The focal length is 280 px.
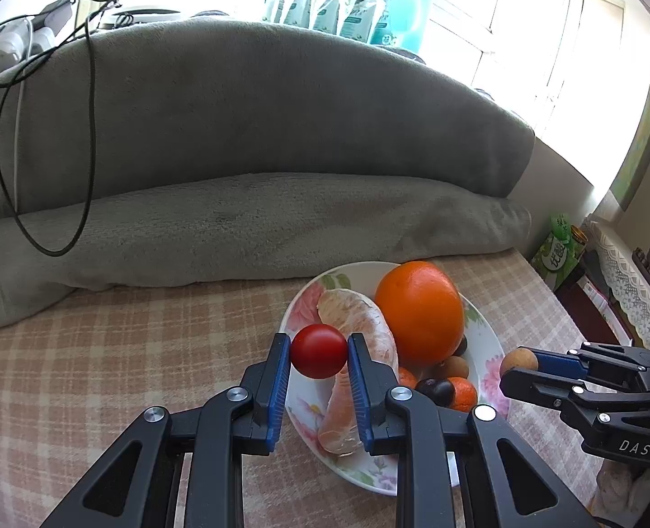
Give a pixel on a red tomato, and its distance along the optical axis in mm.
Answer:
(318, 351), 110 mm

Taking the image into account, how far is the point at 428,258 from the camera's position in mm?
310

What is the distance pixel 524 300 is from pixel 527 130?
243 millimetres

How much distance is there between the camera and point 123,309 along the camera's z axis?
17.6cm

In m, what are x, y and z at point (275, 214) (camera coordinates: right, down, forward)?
(-0.038, -0.038, 0.211)

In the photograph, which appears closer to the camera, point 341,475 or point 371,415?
point 371,415

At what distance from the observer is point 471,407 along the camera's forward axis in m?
0.140

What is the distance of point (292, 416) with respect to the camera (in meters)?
0.126

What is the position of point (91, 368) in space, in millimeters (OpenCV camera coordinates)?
(-163, 73, 134)

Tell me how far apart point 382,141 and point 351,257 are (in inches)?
4.46

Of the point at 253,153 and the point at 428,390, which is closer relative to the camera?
the point at 428,390

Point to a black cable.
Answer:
(91, 120)

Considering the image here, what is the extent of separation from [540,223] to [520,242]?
11.01 inches

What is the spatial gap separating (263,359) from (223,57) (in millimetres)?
213

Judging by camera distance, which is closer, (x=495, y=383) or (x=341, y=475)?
(x=341, y=475)

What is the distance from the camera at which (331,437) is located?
0.116 metres

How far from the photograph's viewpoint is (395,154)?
25.5 centimetres

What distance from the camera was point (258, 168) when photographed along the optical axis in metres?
0.215

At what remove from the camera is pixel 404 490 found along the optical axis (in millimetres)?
46
